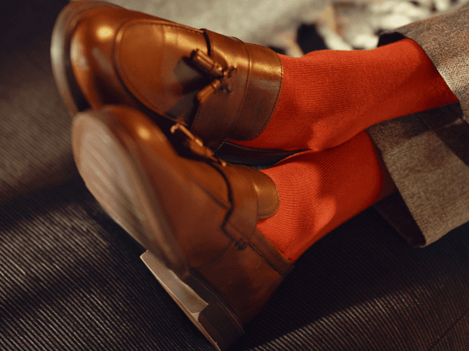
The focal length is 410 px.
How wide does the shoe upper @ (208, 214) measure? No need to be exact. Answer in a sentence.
It measures about 11 cm.
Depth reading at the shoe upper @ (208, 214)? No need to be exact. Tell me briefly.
Depth: 34 cm.
